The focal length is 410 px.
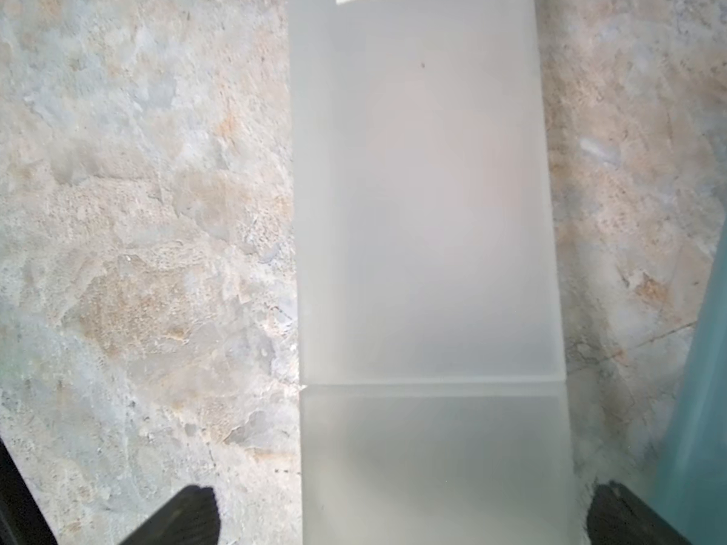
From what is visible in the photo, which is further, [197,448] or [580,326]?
[197,448]

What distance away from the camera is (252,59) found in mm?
152

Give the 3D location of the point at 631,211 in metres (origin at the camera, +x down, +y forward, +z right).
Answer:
(-0.016, 0.109, 0.075)

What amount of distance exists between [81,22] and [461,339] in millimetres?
196

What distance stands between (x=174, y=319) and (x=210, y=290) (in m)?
0.019

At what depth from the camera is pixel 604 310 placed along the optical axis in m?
0.110

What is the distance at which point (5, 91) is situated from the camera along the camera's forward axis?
0.636 feet

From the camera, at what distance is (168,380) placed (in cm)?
15.9

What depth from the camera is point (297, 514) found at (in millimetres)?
139

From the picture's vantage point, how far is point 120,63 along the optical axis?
0.172m

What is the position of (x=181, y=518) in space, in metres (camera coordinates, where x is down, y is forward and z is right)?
(0.048, 0.089, -0.038)

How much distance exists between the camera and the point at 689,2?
10.6 cm

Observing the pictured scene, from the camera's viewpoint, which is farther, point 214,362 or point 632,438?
point 214,362

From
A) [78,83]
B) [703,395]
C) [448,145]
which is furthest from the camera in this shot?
[78,83]

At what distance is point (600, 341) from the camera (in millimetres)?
110

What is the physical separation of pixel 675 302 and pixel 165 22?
197 millimetres

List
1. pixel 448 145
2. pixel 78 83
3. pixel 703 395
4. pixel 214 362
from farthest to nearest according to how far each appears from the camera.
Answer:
1. pixel 78 83
2. pixel 214 362
3. pixel 448 145
4. pixel 703 395

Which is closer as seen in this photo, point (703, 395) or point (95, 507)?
point (703, 395)

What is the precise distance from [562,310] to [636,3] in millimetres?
83

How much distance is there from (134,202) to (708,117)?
19.4 centimetres

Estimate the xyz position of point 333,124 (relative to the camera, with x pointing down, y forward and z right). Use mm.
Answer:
(-46, 137, -9)

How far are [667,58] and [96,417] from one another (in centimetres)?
22.6

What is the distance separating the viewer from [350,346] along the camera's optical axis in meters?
0.128
